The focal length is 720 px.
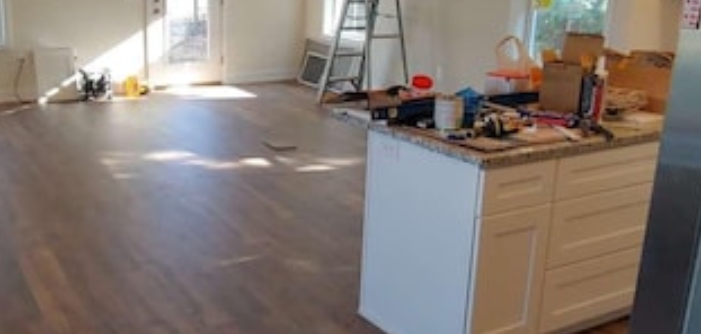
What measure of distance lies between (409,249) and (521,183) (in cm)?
48

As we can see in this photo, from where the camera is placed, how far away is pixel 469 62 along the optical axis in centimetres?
630

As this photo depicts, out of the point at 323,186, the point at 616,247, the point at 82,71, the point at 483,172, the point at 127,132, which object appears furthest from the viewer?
the point at 82,71

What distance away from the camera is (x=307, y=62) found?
824cm

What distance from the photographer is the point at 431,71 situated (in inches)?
268

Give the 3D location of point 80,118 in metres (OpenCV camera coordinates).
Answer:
(-2.43, -0.44, 6.22)

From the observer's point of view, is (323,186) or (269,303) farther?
(323,186)

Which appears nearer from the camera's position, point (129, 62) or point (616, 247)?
point (616, 247)

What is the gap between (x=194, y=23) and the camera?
7761mm

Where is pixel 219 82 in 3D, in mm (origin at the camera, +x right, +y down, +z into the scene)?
(-1497, -963, 8085)

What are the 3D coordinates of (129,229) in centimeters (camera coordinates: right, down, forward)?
(-118, 33, 375)

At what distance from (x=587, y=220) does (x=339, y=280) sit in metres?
1.11

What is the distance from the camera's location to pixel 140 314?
2.88 metres

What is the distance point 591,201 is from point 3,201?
3.17 m

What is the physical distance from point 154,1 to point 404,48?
266 centimetres

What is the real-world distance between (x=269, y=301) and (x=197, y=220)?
1038mm

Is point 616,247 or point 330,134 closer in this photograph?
point 616,247

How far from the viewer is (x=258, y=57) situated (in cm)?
831

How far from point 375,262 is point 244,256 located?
34.7 inches

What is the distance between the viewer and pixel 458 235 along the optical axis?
250 centimetres

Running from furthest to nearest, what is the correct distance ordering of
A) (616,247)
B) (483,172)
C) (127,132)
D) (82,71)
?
(82,71) > (127,132) > (616,247) > (483,172)

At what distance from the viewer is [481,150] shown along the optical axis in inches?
94.4

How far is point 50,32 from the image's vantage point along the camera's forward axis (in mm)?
6820
